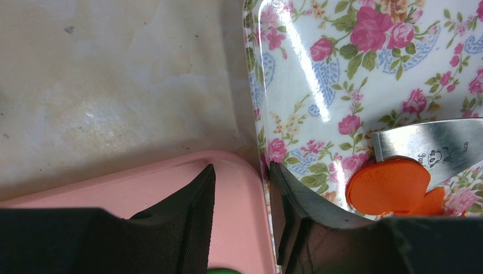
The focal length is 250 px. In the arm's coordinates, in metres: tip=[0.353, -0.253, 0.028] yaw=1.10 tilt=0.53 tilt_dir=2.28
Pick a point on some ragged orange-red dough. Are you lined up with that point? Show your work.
Ragged orange-red dough: pixel (388, 185)
Going straight down, the gripper lands at: (242, 162)
Gap right in the picture ≈ 0.110 m
Gap up in the picture ≈ -0.029 m
Picture right, in the arm's axes = (cos(yaw), sin(yaw)) = (cos(1.10), sin(1.10)) = (0.454, 0.891)
Picture up, in the arm's axes = (-sin(yaw), cos(yaw)) = (-0.891, 0.454)
Move = gap right × picture right + gap up × picture up = 0.110 × (0.454, 0.891) + (-0.029) × (-0.891, 0.454) = (0.076, 0.085) m
Goal = tip + move = (0.353, -0.253) + (0.076, 0.085) = (0.429, -0.168) m
Distance to move = √(0.076² + 0.085²) = 0.114 m
Lined up (within 0.02 m)? 0.114 ≥ 0.02, so no
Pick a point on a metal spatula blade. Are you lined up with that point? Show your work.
Metal spatula blade: pixel (441, 144)
Going straight down, the gripper lands at: (242, 162)
Gap right in the picture ≈ 0.150 m
Gap up in the picture ≈ 0.001 m
Picture right, in the arm's axes = (cos(yaw), sin(yaw)) = (cos(1.10), sin(1.10)) = (0.454, 0.891)
Picture up, in the arm's axes = (-sin(yaw), cos(yaw)) = (-0.891, 0.454)
Move = gap right × picture right + gap up × picture up = 0.150 × (0.454, 0.891) + 0.001 × (-0.891, 0.454) = (0.067, 0.134) m
Goal = tip + move = (0.353, -0.253) + (0.067, 0.134) = (0.420, -0.119) m
Distance to move = √(0.067² + 0.134²) = 0.150 m
Lined up (within 0.02 m)? 0.150 ≥ 0.02, so no
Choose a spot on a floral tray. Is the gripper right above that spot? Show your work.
Floral tray: pixel (366, 65)
Going straight down, the gripper lands at: (242, 162)
Gap right in the picture ≈ 0.076 m
Gap up in the picture ≈ 0.058 m
Picture right, in the arm's axes = (cos(yaw), sin(yaw)) = (cos(1.10), sin(1.10)) = (0.454, 0.891)
Picture up, in the arm's axes = (-sin(yaw), cos(yaw)) = (-0.891, 0.454)
Move = gap right × picture right + gap up × picture up = 0.076 × (0.454, 0.891) + 0.058 × (-0.891, 0.454) = (-0.017, 0.094) m
Goal = tip + move = (0.353, -0.253) + (-0.017, 0.094) = (0.336, -0.159) m
Distance to move = √((-0.017)² + 0.094²) = 0.096 m
Lined up (within 0.02 m)? 0.096 ≥ 0.02, so no
